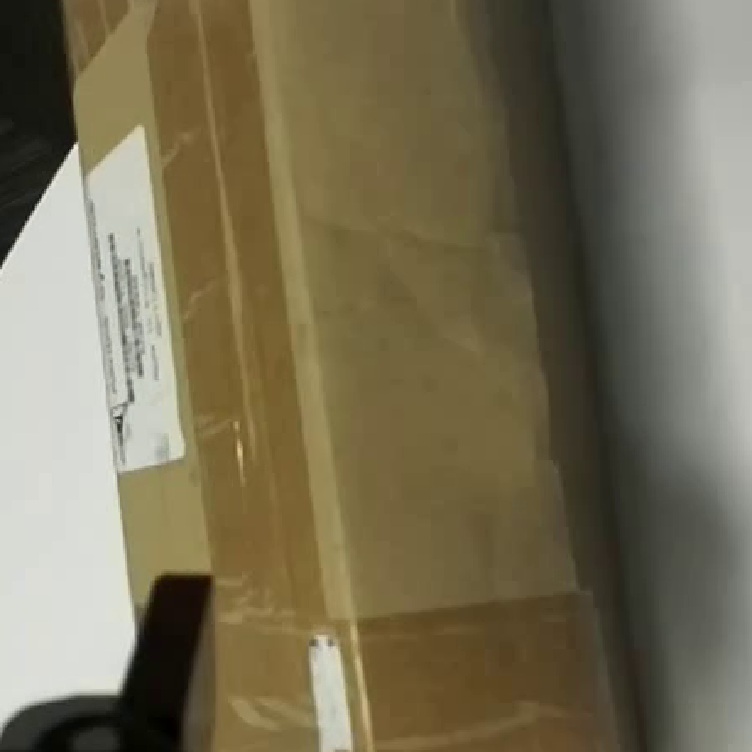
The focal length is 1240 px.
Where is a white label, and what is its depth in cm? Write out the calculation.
Position in the image: (119, 183)
Edge pixels: (114, 149), (151, 466)
Span in pixels = sqrt((151 - 114)**2 + (466 - 149)**2) = 319 px
Real span ~ 7.7 cm
Distance = focal length * real span / span in pixels = 1240 * 7.7 / 319 = 29.9 cm
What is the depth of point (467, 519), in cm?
22.5
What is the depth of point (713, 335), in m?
0.247
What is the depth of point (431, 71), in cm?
22.8
